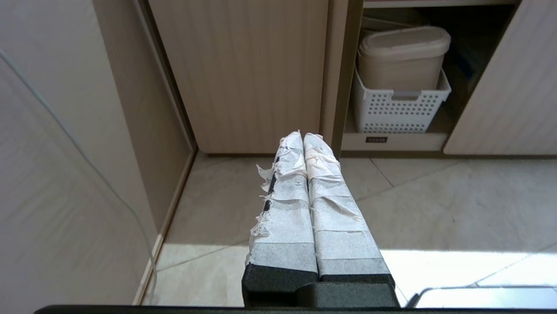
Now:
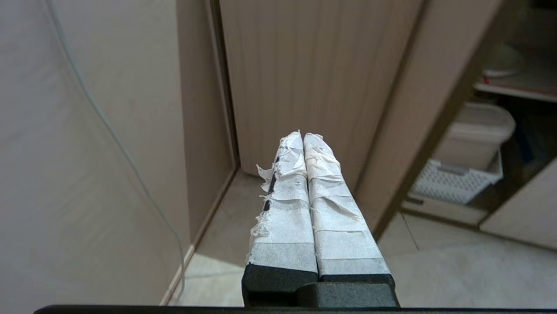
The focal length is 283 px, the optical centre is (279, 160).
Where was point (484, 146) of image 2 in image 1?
[429, 65]
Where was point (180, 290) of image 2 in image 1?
[154, 284]
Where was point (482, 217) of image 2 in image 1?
[443, 141]
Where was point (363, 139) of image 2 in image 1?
[313, 80]
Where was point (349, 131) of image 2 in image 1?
[297, 75]
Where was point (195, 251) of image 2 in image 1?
[164, 241]
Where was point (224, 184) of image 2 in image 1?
[184, 170]
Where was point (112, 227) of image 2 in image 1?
[45, 199]
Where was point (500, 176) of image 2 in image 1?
[449, 90]
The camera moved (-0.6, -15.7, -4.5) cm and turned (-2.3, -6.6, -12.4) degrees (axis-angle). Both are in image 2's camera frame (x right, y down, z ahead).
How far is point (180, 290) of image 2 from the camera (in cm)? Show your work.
In image 1: (154, 284)
Lens distortion: small
With the camera's turn undone = (154, 284) rotated by (2.3, 6.6, 12.4) degrees = (172, 241)
Disparity in y = 241 - 290 = -49 px
Pixels from centre = 241 - 160 = 81 px
Depth = (focal length × move down - pixels from centre × move ahead) / disparity = (283 × (-15.7) - 81 × (-4.5)) / (-49) = (-4443.1 - (-364.5)) / (-49) = -4078.6 / (-49) = 83.2 cm
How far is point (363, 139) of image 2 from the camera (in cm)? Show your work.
In image 1: (313, 80)
Lens distortion: small
With the camera's turn undone = (313, 80) rotated by (2.3, 6.6, 12.4) degrees = (365, 79)
Disparity in y = 79 - 139 = -60 px
Pixels from centre = 79 - 160 = -81 px
Depth = (focal length × move down - pixels from centre × move ahead) / disparity = (283 × (-15.7) - (-81) × (-4.5)) / (-60) = (-4443.1 - 364.5) / (-60) = -4807.6 / (-60) = 80.1 cm
